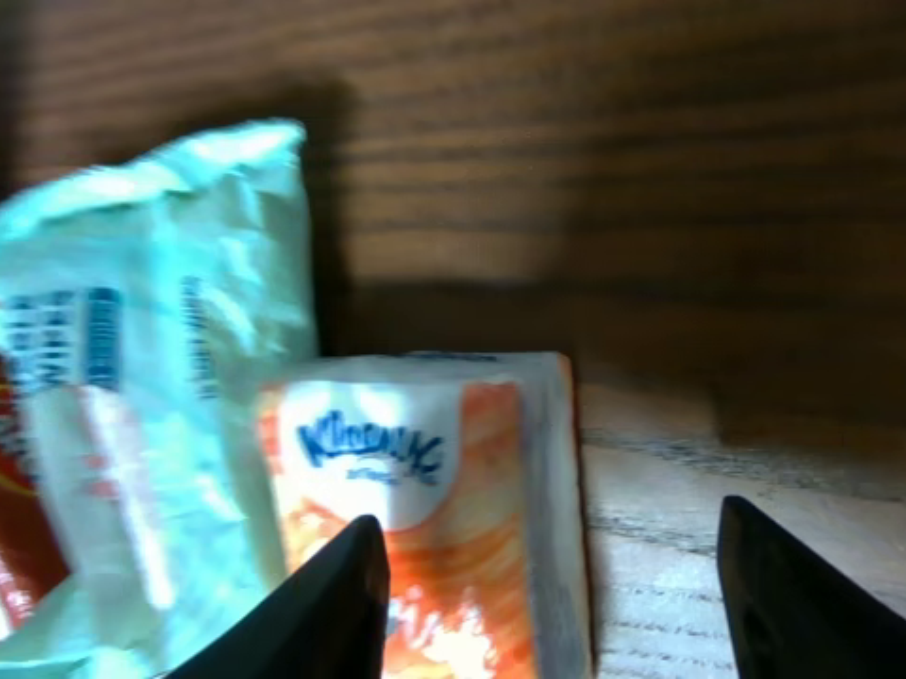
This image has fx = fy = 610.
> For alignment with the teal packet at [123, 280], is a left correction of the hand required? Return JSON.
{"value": true}
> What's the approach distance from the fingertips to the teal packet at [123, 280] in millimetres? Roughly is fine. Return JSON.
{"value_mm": 29}
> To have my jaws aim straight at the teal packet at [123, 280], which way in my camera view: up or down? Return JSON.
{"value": "up"}
